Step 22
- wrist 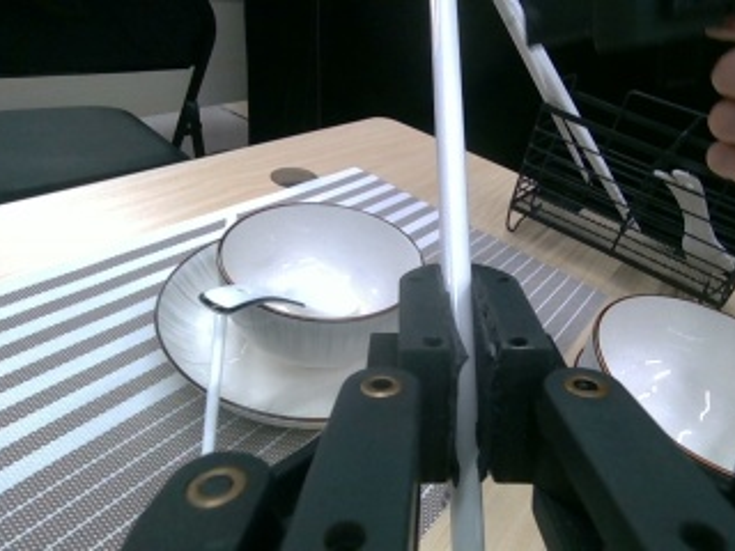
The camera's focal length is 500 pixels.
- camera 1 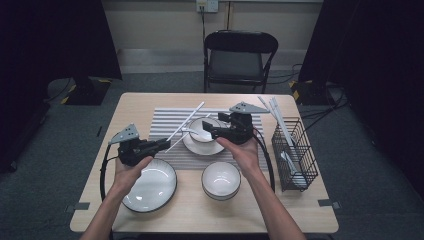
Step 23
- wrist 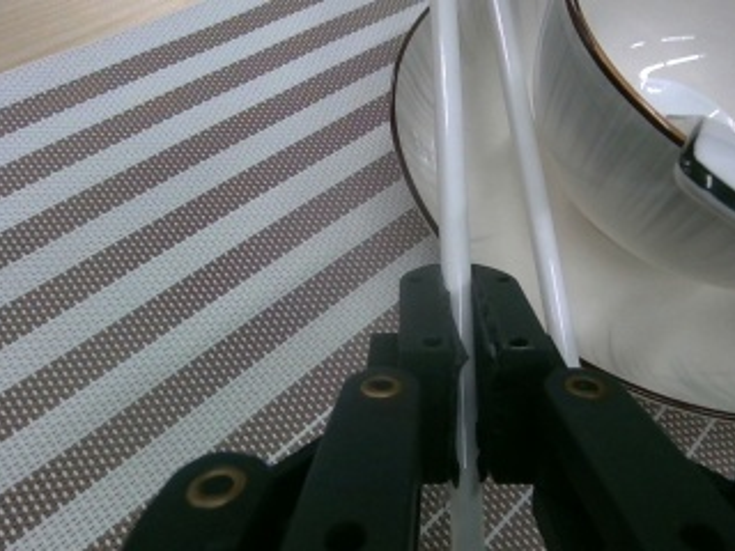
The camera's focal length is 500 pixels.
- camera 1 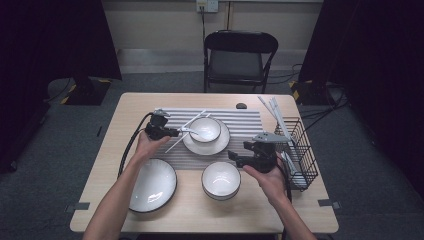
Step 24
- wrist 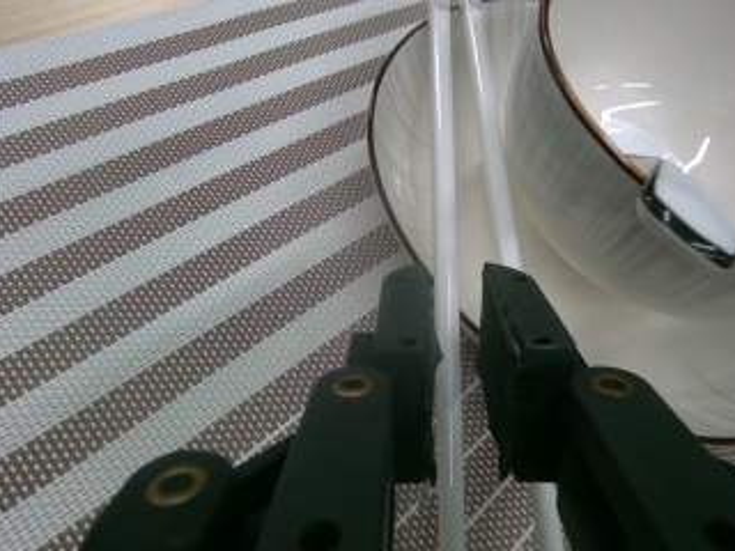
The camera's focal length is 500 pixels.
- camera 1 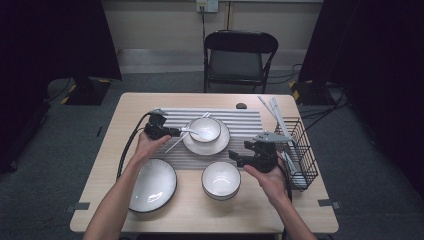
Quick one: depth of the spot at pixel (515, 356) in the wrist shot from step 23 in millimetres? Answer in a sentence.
By my estimate, the spot at pixel (515, 356) in the wrist shot from step 23 is 72 mm from the camera.
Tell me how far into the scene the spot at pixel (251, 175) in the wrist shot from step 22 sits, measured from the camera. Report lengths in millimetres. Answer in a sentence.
The camera sees the spot at pixel (251, 175) in the wrist shot from step 22 at a depth of 509 mm.
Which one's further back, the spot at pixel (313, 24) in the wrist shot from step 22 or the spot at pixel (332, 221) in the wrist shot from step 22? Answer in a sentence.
Of the spot at pixel (313, 24) in the wrist shot from step 22 and the spot at pixel (332, 221) in the wrist shot from step 22, the one sitting further away is the spot at pixel (313, 24) in the wrist shot from step 22.
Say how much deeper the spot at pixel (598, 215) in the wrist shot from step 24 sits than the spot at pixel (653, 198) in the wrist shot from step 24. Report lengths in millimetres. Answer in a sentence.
The difference in camera distance, the spot at pixel (598, 215) in the wrist shot from step 24 minus the spot at pixel (653, 198) in the wrist shot from step 24, is 38 mm.
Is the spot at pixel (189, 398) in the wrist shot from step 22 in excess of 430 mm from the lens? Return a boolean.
false
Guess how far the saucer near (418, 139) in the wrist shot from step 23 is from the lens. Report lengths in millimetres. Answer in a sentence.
The distance from the camera to the saucer near (418, 139) in the wrist shot from step 23 comes out to 149 mm.
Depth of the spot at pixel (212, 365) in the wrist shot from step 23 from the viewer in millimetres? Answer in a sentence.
The image puts the spot at pixel (212, 365) in the wrist shot from step 23 at a depth of 139 mm.
